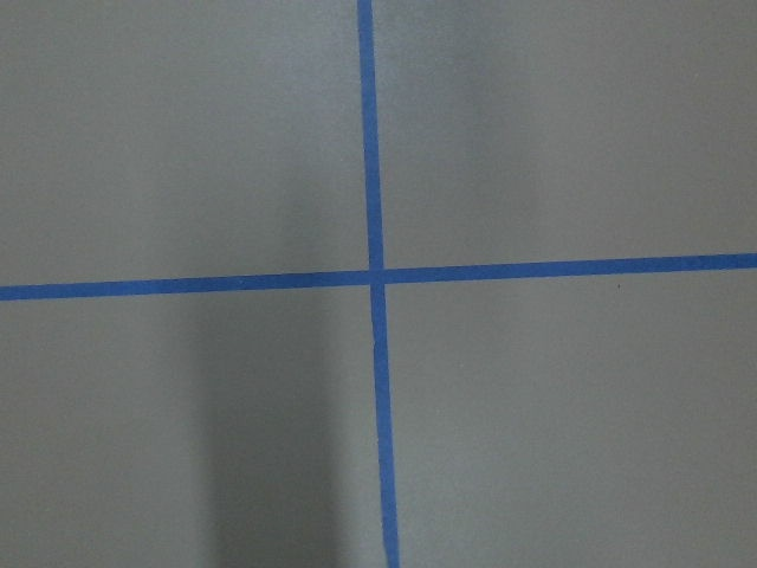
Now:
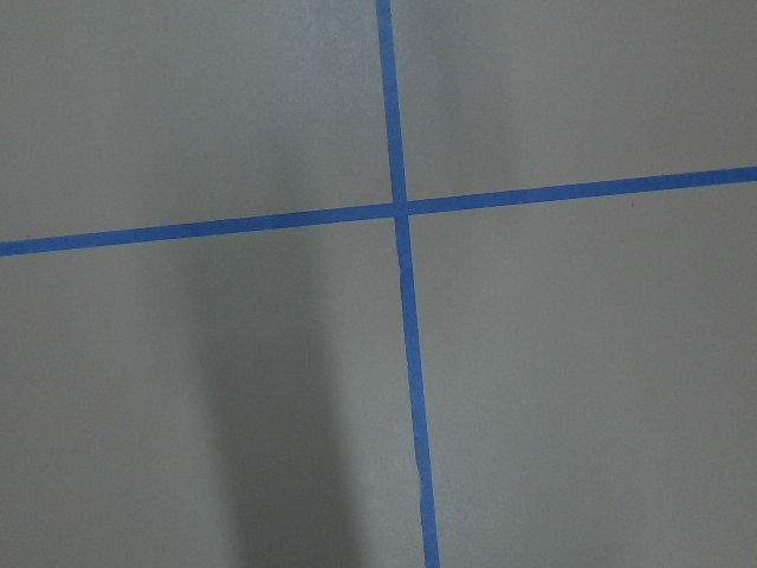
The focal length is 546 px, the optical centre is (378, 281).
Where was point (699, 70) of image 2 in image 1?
[691, 149]
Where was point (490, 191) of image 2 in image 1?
[470, 263]
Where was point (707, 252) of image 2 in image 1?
[695, 338]
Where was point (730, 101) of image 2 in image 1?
[722, 182]
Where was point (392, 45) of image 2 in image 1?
[376, 110]
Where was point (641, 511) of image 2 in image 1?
out of view
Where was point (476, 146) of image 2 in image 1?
[457, 216]
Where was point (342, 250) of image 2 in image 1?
[314, 316]
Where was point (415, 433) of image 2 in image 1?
[381, 514]
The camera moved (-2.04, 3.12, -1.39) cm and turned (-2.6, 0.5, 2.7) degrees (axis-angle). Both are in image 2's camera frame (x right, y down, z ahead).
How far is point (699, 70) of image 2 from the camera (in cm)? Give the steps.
In image 1: (691, 149)
Lens distortion: small
Corrected for the turn = (691, 149) rotated by (2.6, -0.5, -2.7) degrees = (681, 109)
Disparity in y = 109 - 70 = 39 px
Pixels from centre = 109 - 281 = -172 px
Depth = (focal length × move down - pixels from centre × move ahead) / disparity = (546 × 3.12 - (-172) × (-1.39)) / 39 = (1703.52 - 239.08) / 39 = 1464.44 / 39 = 37.5 cm
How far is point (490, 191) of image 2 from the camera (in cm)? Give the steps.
In image 1: (470, 263)
Lens distortion: small
Corrected for the turn = (470, 263) rotated by (2.6, -0.5, -2.7) degrees = (464, 234)
Disparity in y = 234 - 191 = 43 px
Pixels from centre = 234 - 281 = -47 px
Depth = (focal length × move down - pixels from centre × move ahead) / disparity = (546 × 3.12 - (-47) × (-1.39)) / 43 = (1703.52 - 65.33) / 43 = 1638.19 / 43 = 38.1 cm
